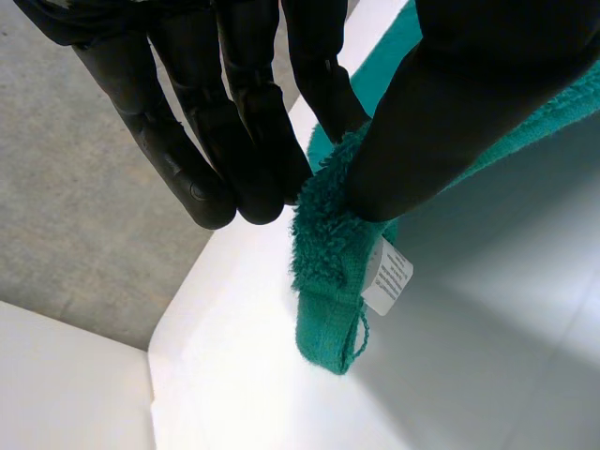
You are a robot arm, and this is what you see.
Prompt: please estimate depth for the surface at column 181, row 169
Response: ~124 mm

